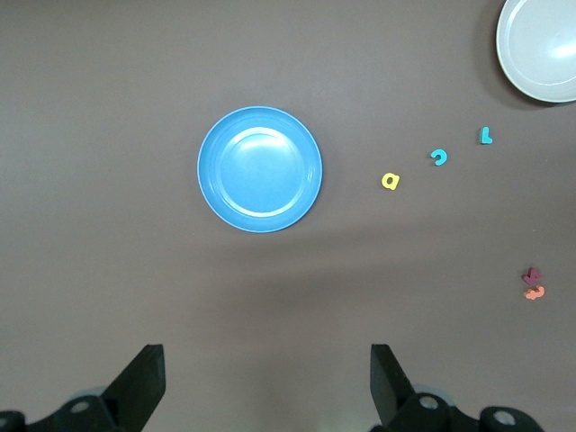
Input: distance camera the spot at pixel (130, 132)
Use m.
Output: about 0.57 metres
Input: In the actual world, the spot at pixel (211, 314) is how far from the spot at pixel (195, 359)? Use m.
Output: about 0.10 metres
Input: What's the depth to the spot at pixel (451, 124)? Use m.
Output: about 0.55 metres
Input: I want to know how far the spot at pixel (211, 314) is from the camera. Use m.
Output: about 0.62 metres
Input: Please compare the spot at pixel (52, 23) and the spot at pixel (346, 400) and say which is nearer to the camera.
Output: the spot at pixel (52, 23)
